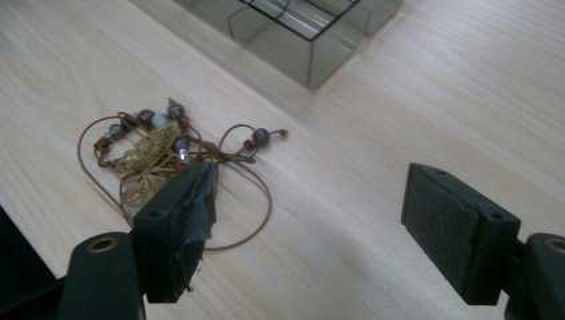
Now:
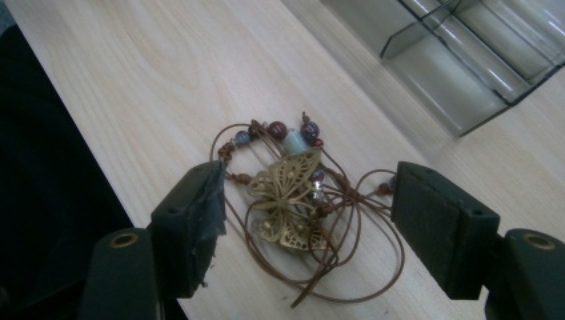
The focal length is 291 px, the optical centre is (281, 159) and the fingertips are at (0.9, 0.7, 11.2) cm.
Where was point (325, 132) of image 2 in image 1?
[193, 111]
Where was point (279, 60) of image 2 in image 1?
[150, 63]
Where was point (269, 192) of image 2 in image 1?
[136, 166]
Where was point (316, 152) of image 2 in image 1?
[175, 124]
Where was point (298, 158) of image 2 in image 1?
[159, 133]
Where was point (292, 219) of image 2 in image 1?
[157, 184]
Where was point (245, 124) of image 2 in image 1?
[113, 117]
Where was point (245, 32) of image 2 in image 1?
[120, 47]
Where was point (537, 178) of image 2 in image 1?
[389, 107]
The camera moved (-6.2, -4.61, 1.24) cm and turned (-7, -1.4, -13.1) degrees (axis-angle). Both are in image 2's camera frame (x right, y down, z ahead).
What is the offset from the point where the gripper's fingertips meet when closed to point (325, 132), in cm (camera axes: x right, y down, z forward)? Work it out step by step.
In image 1: (193, 111)
Lens distortion: small
With the camera's turn undone = (193, 111) rotated by (7, 1.4, 13.1) degrees = (216, 56)
Parallax in x = 216 - 325 = -109 px
Pixels from centre = 216 - 281 = -65 px
Depth = (focal length * move right - pixels from centre * move ahead) / parallax = (291 * (-6.2) - (-65) * 1.24) / (-109) = (-1804.2 - (-80.6)) / (-109) = -1723.6 / (-109) = 15.8 cm
Right of the camera = (x - centre x) * depth / focal length = (325 - 281) * 15.8 / 291 = 2.4 cm
Down from the camera = (y - centre y) * depth / focal length = (132 - 159) * 15.8 / 291 = -1.5 cm
From the fingertips = (right, down, depth) - fingertips = (2.4, -1.5, 15.8) - (0.9, 0.7, 11.2) = (1.5, -2.2, 4.6) cm
If I closed now, would that point be between the fingertips? no
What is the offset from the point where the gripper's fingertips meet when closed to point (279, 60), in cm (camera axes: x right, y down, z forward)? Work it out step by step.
In image 1: (150, 63)
Lens distortion: small
With the camera's turn undone = (150, 63) rotated by (7, 1.4, 13.1) degrees = (182, -5)
Parallax in x = 182 - 279 = -97 px
Pixels from centre = 182 - 281 = -99 px
Depth = (focal length * move right - pixels from centre * move ahead) / parallax = (291 * (-6.2) - (-99) * 1.24) / (-97) = (-1804.2 - (-122.76)) / (-97) = -1681.44 / (-97) = 17.3 cm
Right of the camera = (x - centre x) * depth / focal length = (279 - 281) * 17.3 / 291 = -0.1 cm
Down from the camera = (y - centre y) * depth / focal length = (60 - 159) * 17.3 / 291 = -5.9 cm
From the fingertips = (right, down, depth) - fingertips = (-0.1, -5.9, 17.3) - (0.9, 0.7, 11.2) = (-1.0, -6.6, 6.1) cm
If I closed now, would that point be between the fingertips? no
